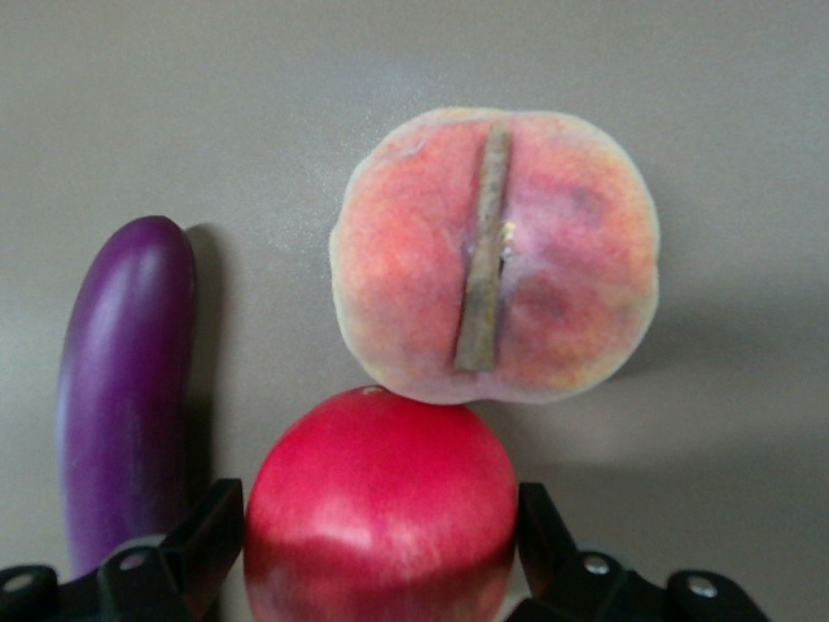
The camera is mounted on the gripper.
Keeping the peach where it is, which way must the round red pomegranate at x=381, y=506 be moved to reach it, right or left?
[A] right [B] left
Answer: A
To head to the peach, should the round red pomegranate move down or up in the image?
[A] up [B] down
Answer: A
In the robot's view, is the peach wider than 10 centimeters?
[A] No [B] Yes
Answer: A
